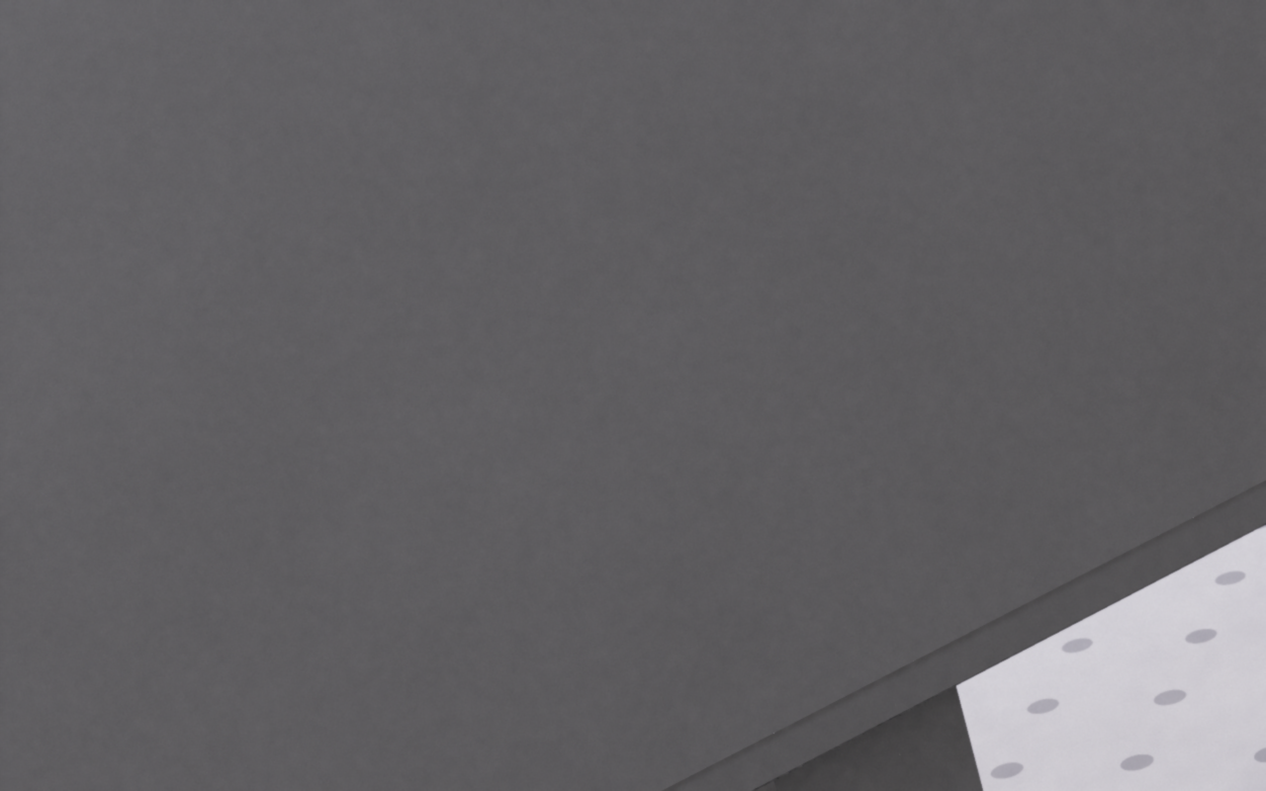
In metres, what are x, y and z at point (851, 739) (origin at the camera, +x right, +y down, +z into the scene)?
(0.052, 0.082, 0.939)

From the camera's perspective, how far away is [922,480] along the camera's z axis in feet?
3.069

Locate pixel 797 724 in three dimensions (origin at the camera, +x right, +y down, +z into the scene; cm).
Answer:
(3.9, 7.8, 93.0)

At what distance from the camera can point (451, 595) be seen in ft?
2.874

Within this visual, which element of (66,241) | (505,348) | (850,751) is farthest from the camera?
(850,751)

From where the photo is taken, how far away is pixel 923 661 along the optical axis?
94.5 cm

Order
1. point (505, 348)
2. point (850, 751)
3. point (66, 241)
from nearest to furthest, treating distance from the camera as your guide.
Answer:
point (66, 241) → point (505, 348) → point (850, 751)

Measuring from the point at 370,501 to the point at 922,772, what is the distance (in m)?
0.177

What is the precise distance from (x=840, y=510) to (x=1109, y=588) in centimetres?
8.5

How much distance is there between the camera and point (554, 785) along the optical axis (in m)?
0.898

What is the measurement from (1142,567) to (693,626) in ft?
0.426

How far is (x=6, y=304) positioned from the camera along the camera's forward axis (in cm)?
81.1

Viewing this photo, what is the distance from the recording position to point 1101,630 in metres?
1.291

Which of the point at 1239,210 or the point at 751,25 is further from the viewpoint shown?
the point at 1239,210

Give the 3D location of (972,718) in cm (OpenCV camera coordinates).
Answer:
(10.8, 10.3, 125.5)

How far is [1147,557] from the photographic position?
0.975 metres

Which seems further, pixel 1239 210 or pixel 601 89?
pixel 1239 210

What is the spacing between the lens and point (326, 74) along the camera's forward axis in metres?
0.839

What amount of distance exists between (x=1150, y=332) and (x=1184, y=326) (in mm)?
10

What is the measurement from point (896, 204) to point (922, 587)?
0.094m

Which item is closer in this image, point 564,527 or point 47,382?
point 47,382

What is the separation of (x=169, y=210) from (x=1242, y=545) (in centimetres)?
59.0

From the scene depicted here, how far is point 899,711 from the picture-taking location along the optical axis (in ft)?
3.098
